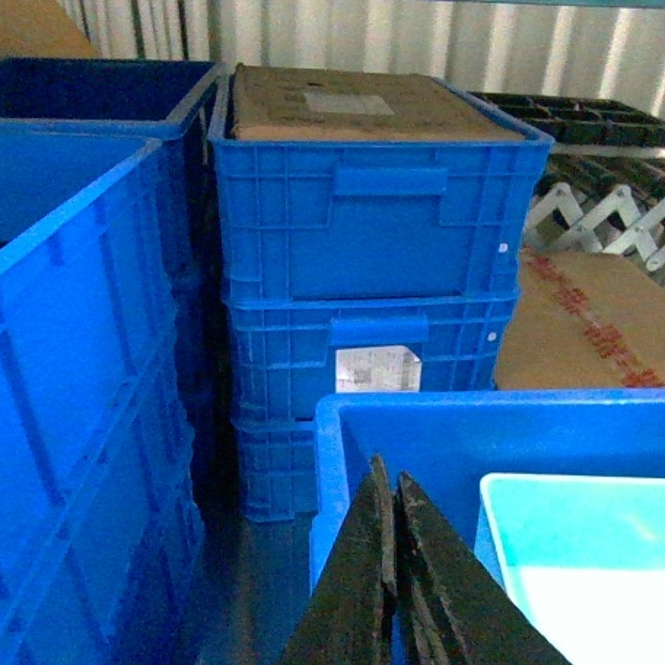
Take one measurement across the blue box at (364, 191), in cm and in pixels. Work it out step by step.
True size: about 29.9 cm
Edge pixels: (219, 191), (533, 191)
Size in pixels = 533 - 219 = 314 px
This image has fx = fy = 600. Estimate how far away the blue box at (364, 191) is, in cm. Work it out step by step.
Depth = focal length * true size / size in pixels = 600 * 29.9 / 314 = 57.1 cm
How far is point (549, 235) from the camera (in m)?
1.094
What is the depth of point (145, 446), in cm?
51.1
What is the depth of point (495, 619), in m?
0.068
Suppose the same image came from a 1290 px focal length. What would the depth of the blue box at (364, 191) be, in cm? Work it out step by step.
Depth = focal length * true size / size in pixels = 1290 * 29.9 / 314 = 122.8 cm
